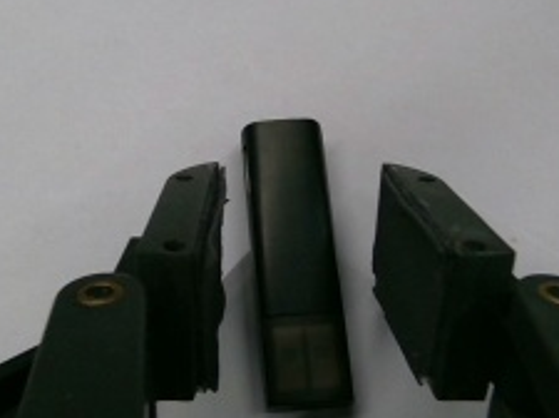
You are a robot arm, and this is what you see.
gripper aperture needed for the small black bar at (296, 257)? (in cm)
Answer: 1.6 centimeters
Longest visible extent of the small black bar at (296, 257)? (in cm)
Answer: 6.1 centimeters
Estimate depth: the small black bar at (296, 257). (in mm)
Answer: 108 millimeters
